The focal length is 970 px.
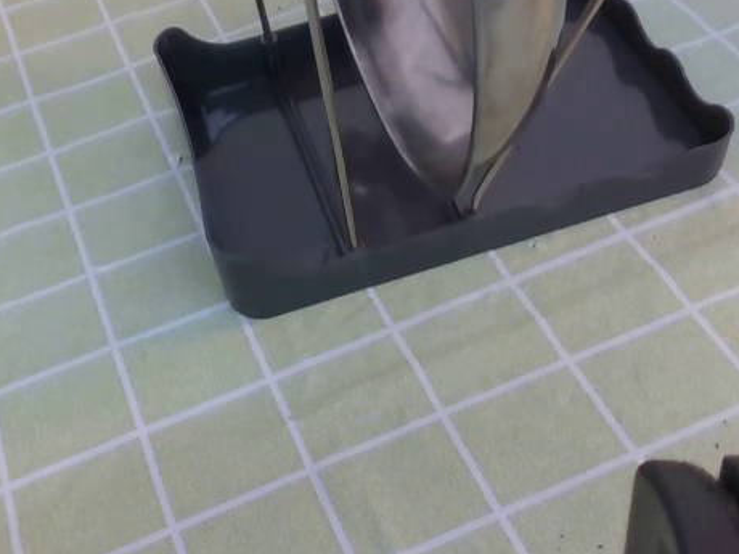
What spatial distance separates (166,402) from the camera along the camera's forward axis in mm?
359

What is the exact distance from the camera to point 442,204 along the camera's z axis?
0.410 meters

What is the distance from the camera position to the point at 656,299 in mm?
367

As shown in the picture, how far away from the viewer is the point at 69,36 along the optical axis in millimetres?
511

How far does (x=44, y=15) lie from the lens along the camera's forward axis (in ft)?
1.724

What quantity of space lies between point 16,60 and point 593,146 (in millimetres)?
297

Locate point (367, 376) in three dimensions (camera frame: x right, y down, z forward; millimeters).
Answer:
(-1, 37, 357)

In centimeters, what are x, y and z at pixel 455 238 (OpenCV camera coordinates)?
(3.3, -1.5, 37.7)

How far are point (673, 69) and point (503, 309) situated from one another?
0.141 m

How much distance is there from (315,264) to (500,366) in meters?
0.079

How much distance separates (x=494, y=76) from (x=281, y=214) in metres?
0.157

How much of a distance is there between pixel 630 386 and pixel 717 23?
0.207 metres

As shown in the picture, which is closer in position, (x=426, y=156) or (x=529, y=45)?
(x=529, y=45)

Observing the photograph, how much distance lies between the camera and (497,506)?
32.1cm

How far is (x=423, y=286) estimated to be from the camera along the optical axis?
38.1cm

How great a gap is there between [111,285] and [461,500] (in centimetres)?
17.2

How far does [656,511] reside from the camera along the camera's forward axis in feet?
0.337

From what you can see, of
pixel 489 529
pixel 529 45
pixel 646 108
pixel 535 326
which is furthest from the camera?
pixel 646 108

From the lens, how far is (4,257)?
1.360ft

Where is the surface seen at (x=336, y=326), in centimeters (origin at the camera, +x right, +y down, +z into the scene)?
(-1.3, 1.9, 37.3)

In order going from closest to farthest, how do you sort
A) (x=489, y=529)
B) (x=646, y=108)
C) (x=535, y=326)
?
(x=489, y=529), (x=535, y=326), (x=646, y=108)

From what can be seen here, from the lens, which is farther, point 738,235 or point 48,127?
point 48,127
